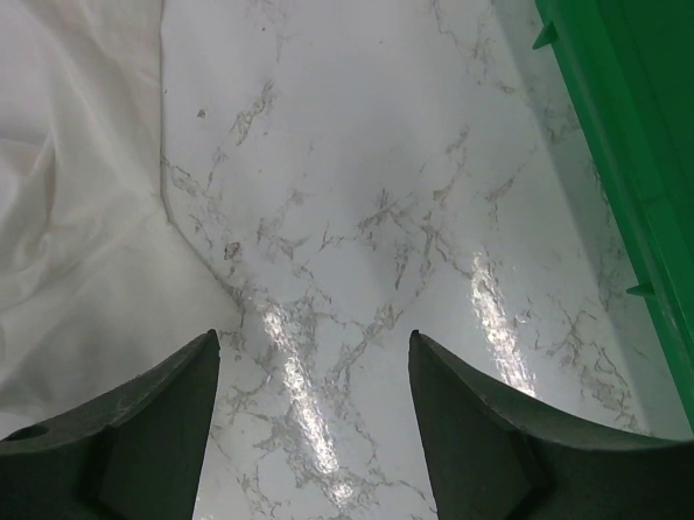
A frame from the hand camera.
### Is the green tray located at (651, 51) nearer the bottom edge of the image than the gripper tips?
no

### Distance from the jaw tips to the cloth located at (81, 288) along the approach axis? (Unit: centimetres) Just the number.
11

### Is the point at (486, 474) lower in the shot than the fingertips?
yes

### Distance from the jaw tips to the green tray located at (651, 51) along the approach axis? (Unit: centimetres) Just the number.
14

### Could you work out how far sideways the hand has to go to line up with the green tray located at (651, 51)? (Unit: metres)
0.16 right

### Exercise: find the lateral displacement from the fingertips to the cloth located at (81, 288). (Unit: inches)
6 left

